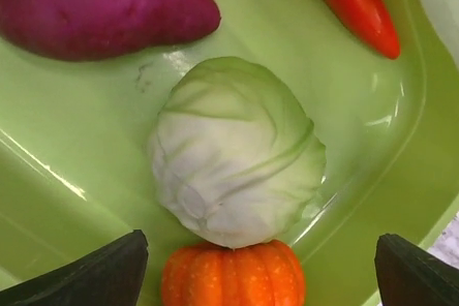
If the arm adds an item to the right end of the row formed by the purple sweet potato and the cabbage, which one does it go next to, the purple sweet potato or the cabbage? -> the cabbage
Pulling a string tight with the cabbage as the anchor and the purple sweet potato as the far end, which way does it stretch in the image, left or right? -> left
